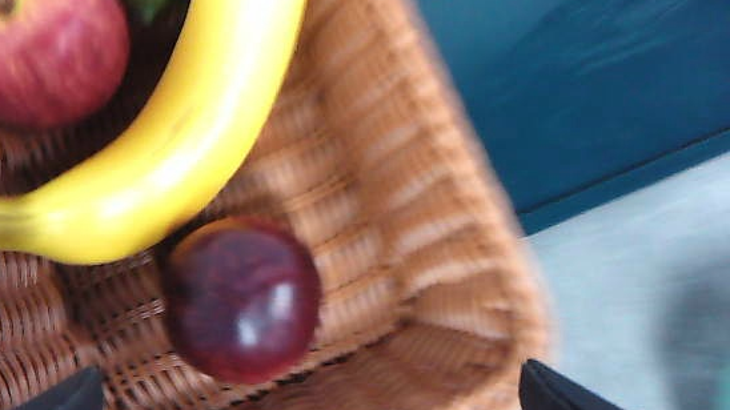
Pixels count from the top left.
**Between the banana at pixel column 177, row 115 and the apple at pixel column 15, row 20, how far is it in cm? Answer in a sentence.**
They're about 5.8 cm apart.

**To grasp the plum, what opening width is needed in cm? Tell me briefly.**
5.4 cm, roughly.

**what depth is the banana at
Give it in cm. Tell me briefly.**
Somewhere near 22.0 cm.

